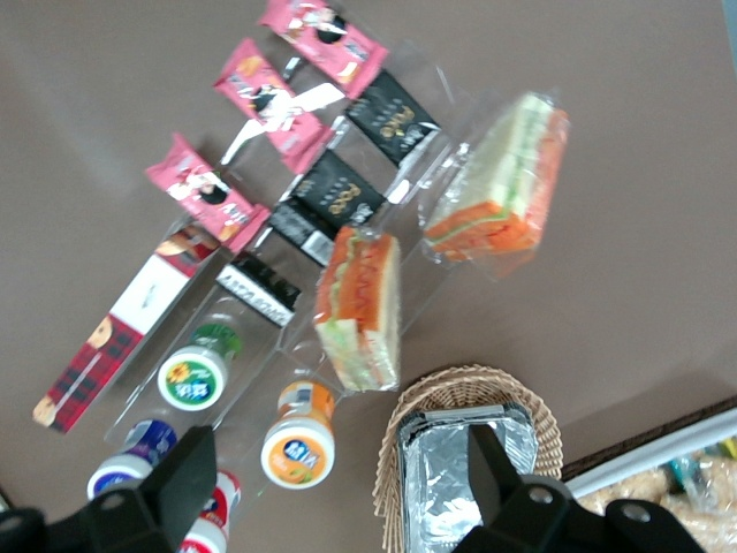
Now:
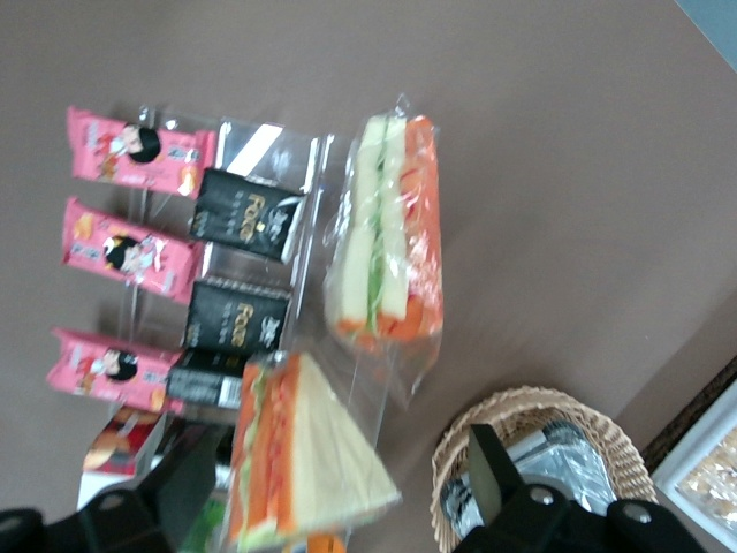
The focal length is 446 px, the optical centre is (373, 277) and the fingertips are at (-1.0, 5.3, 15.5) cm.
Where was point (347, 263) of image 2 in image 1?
[498, 169]
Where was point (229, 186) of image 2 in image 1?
[394, 91]
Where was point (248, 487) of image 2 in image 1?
[338, 297]
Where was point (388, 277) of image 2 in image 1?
[521, 193]
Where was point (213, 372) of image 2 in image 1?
[309, 222]
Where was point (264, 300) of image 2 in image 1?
[370, 189]
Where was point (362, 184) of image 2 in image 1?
[517, 130]
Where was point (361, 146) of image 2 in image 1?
[520, 107]
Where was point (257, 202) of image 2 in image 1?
[407, 113]
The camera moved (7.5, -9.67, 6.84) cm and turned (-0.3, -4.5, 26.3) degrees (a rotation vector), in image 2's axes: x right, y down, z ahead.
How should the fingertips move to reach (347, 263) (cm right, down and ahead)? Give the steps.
Same point in image 1: (498, 169)
Lens distortion: small
Corrected for the turn = (498, 169) rotated by (0.3, 4.5, -26.3) degrees = (472, 111)
Parallax in y = 111 - 263 = -152 px
Pixels from centre = 111 - 277 = -166 px
Depth = (focal length * move down - pixels from centre * move ahead) / parallax = (446 * (-9.67) - (-166) * 6.84) / (-152) = (-4312.82 - (-1135.44)) / (-152) = -3177.38 / (-152) = 20.9 cm
Right of the camera = (x - centre x) * depth / focal length = (347 - 373) * 20.9 / 446 = -1.2 cm
Down from the camera = (y - centre y) * depth / focal length = (263 - 277) * 20.9 / 446 = -0.7 cm
From the fingertips = (right, down, depth) - fingertips = (-1.2, -0.7, 20.9) - (-1.0, 5.3, 15.5) = (-0.2, -6.0, 5.4) cm
Would closing now pinch that exact spot? no
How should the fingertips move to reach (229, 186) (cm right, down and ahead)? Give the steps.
Same point in image 1: (394, 91)
Lens distortion: small
Corrected for the turn = (394, 91) rotated by (0.3, 4.5, -26.3) degrees = (343, 91)
Parallax in x = 343 - 229 = 114 px
Pixels from centre = 343 - 373 = -30 px
Depth = (focal length * move right - pixels from centre * move ahead) / parallax = (446 * 7.5 - (-30) * 6.84) / 114 = (3345 - (-205.2)) / 114 = 3550.2 / 114 = 31.1 cm
Right of the camera = (x - centre x) * depth / focal length = (229 - 373) * 31.1 / 446 = -10.0 cm
Down from the camera = (y - centre y) * depth / focal length = (186 - 277) * 31.1 / 446 = -6.3 cm
From the fingertips = (right, down, depth) - fingertips = (-10.0, -6.3, 31.1) - (-1.0, 5.3, 15.5) = (-9.0, -11.6, 15.6) cm
Would closing now pinch that exact spot? no
